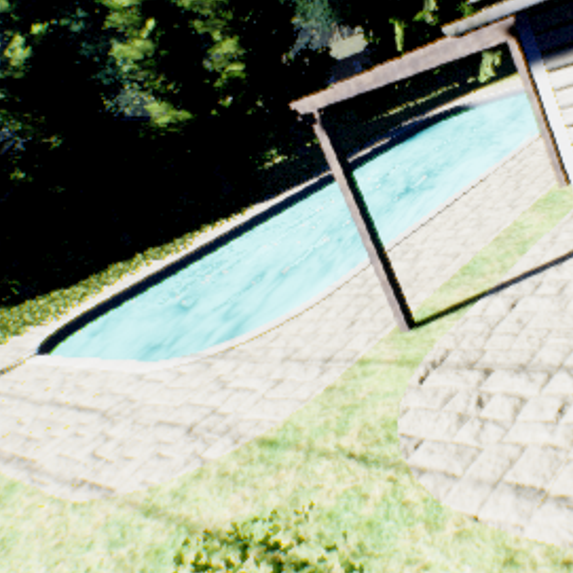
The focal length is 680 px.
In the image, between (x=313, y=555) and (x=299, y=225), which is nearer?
(x=313, y=555)

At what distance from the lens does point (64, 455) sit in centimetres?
1017

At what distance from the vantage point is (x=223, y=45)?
32261 mm

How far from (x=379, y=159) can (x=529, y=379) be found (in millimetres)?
20845

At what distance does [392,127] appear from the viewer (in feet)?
99.6

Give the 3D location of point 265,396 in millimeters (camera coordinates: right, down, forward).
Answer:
(-186, 1316, 8877)

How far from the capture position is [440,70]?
31.7m

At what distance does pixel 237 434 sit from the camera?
27.1ft

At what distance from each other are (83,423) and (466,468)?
6.95m

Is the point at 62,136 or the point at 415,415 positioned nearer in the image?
the point at 415,415

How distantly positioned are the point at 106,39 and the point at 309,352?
132 ft

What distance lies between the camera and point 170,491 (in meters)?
7.78

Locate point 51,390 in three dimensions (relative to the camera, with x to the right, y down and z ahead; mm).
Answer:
(-4094, 1756, 13581)

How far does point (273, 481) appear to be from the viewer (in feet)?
22.8

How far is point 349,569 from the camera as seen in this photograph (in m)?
5.26

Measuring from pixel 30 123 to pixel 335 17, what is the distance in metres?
50.5

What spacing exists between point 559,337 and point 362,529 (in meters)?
2.82

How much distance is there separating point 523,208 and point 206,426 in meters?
6.25

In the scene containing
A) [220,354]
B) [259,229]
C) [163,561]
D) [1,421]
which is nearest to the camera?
[163,561]

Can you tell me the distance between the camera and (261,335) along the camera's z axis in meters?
11.1

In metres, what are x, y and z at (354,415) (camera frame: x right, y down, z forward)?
(0.77, 1.32, 7.37)

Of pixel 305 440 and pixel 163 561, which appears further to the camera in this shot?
pixel 305 440

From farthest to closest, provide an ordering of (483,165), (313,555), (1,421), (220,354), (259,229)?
(483,165)
(259,229)
(1,421)
(220,354)
(313,555)
